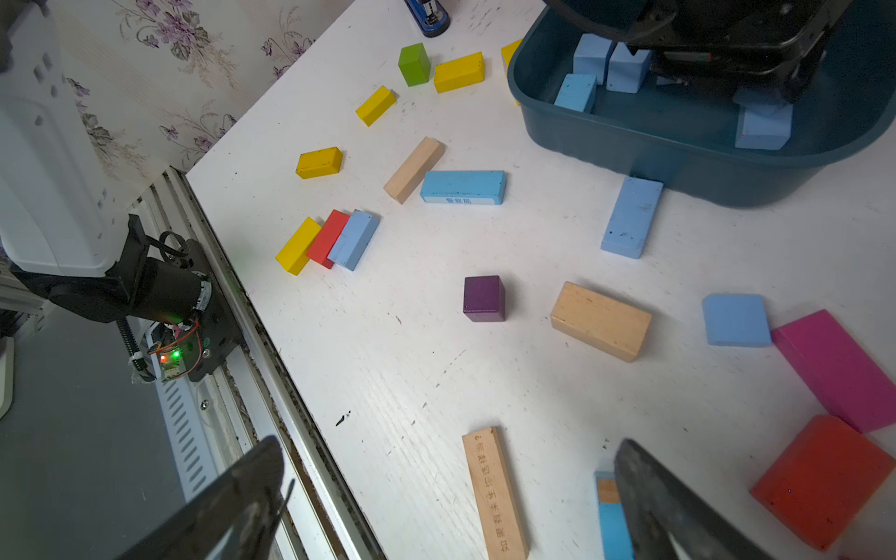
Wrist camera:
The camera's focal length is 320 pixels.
(1) A horizontal scan of the image sees the plain wood block at pixel (x=496, y=502) before the light-blue block at pixel (x=639, y=195). At which edge, left or right, does the scan finish? Answer in JSON.
Solution: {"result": "right"}
(2) Along the image's horizontal, which way should someone push the blue block at pixel (x=735, y=318) to move it toward the plain wood block at pixel (x=496, y=502), left or right? Answer in JSON.
Solution: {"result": "left"}
(3) Does the blue block at pixel (x=735, y=318) fall inside the left half of the frame? Answer in JSON.
Solution: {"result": "no"}
(4) Which edge of the image, right or left, is the gripper closer to than the light-blue block at pixel (x=639, y=195) is? Answer in JSON.
Solution: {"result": "left"}
